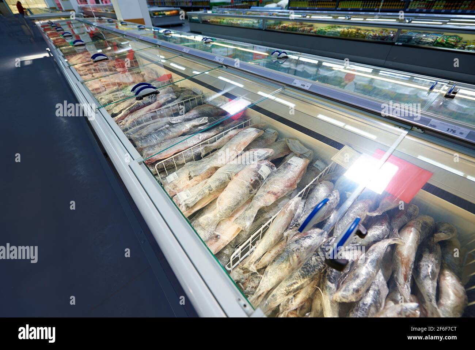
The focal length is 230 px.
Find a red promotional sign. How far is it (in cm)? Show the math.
Position in the image: (405, 177)
Opposite edges: (378, 149), (418, 191)
Size in the image = sqrt((418 - 378)**2 + (191 - 149)**2) = 58 px
Actual size ~ 21.1 cm
Depth = focal length * actual size / size in the image = 230 * 21.1 / 58 = 83.7 cm
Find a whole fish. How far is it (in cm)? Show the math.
Position in the image: (209, 162)
Opposite edges: (166, 190), (261, 130)
Size in the image = sqrt((261 - 166)**2 + (190 - 130)**2) = 112 px
Actual size ~ 53.7 cm
Depth = focal length * actual size / size in the image = 230 * 53.7 / 112 = 110.3 cm
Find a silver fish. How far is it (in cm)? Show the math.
Position in the image: (221, 177)
Opposite edges: (178, 206), (268, 148)
Size in the image = sqrt((268 - 178)**2 + (206 - 148)**2) = 107 px
Actual size ~ 47.5 cm
Depth = focal length * actual size / size in the image = 230 * 47.5 / 107 = 102.1 cm
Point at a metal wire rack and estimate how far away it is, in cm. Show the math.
Position in the image: (264, 227)
Opposite edges: (225, 267), (335, 162)
Size in the image = sqrt((335 - 225)**2 + (267 - 162)**2) = 152 px
Actual size ~ 58.6 cm
Depth = focal length * actual size / size in the image = 230 * 58.6 / 152 = 88.7 cm
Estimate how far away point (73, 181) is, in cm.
151.9
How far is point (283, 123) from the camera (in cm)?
125.0
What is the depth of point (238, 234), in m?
0.906
